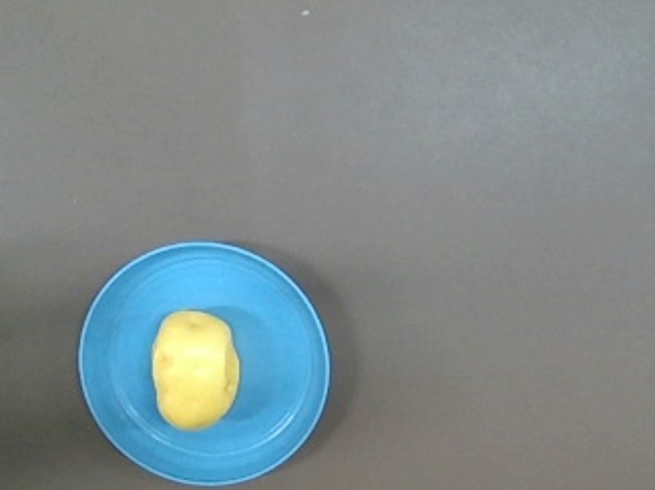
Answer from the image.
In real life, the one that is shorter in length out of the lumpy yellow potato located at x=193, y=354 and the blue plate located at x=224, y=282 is the lumpy yellow potato.
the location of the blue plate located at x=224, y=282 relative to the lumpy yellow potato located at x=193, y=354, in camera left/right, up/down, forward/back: 0.6 inches to the right, 2.2 inches up and 1.3 inches forward
